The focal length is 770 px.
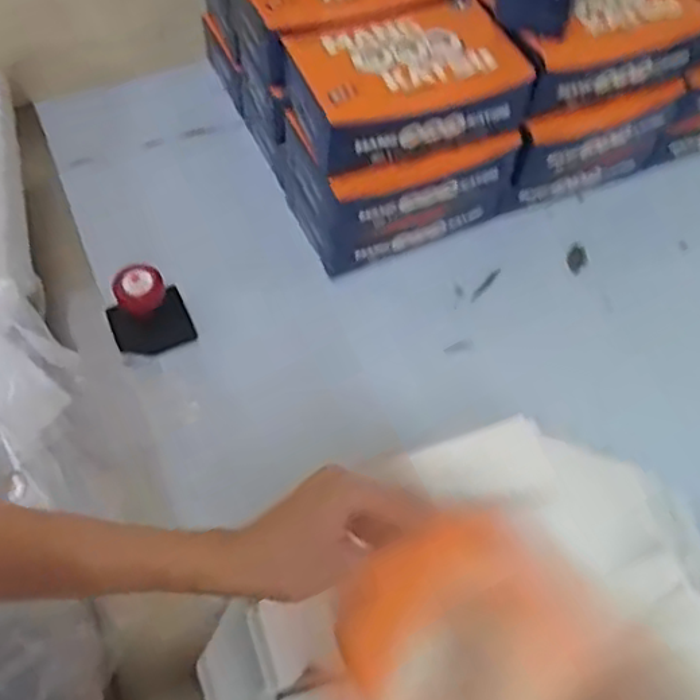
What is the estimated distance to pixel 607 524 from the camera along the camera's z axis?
0.529 m

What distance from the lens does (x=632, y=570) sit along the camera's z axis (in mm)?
517

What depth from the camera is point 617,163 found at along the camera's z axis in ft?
2.461

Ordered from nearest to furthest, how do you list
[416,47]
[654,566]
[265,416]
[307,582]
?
[307,582] < [654,566] < [416,47] < [265,416]

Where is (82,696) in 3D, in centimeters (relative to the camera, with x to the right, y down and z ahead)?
(-15.8, 20.4, 46.7)

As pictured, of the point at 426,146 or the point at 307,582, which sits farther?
the point at 426,146

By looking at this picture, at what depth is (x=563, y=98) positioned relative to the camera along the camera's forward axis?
24.47 inches

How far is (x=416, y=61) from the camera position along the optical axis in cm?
58.9

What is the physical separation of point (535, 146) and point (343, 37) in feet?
0.617

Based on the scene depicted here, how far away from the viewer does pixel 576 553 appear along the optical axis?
0.522 meters

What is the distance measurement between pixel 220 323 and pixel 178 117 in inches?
9.87

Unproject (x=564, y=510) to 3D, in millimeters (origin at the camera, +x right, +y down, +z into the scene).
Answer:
(149, 111, 531)

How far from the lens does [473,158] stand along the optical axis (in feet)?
2.056

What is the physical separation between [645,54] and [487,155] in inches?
5.95

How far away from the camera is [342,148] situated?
0.577 meters

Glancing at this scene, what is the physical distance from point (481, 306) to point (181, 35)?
0.447m

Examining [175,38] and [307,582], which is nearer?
[307,582]

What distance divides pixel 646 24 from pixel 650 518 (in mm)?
392

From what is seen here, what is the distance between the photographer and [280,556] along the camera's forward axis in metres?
0.419

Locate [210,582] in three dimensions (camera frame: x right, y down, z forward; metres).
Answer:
(-0.074, 0.124, 0.418)

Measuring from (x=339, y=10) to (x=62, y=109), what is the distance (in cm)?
34.1

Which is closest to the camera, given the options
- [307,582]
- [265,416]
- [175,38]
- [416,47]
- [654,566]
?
[307,582]
